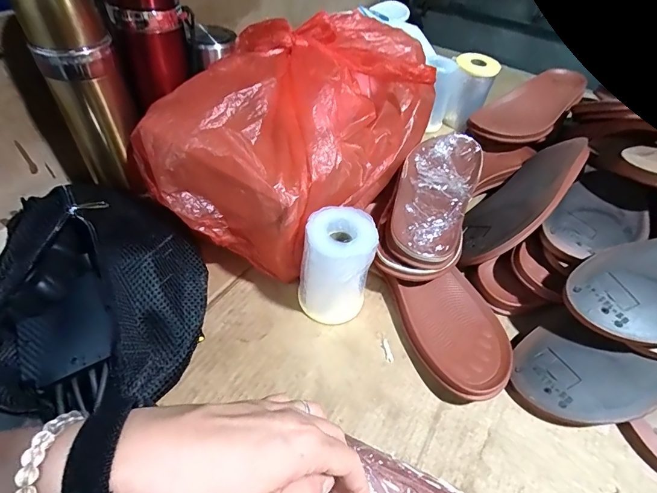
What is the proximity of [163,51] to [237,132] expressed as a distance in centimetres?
16.8

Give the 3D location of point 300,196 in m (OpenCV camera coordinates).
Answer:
(-0.025, -0.044, 0.322)

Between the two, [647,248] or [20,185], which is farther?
[20,185]

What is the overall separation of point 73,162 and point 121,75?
15.7cm

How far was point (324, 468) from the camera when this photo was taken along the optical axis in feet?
0.708

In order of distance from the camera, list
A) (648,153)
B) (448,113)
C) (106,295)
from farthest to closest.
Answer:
(448,113) → (648,153) → (106,295)

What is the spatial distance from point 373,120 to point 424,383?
10.61 inches

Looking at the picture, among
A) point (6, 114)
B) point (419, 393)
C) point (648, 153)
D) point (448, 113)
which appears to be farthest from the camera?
point (448, 113)

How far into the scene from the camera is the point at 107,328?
286mm

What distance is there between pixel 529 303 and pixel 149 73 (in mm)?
497

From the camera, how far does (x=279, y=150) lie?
33.5 centimetres

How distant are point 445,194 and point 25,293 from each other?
419mm

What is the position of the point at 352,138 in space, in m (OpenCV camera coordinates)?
(0.025, -0.112, 0.381)

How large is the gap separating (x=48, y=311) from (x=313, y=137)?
26.2 centimetres

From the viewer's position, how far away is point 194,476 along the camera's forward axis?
17.9 cm

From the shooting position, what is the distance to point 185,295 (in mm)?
339

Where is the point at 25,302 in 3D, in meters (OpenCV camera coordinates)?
(-0.239, 0.044, 0.289)

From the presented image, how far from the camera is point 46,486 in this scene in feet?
0.569

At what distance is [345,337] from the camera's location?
37.2cm

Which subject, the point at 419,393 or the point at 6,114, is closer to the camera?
the point at 419,393

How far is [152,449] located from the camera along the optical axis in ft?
0.604

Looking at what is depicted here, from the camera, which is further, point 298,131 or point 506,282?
point 506,282

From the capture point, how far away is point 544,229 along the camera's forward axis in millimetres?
400
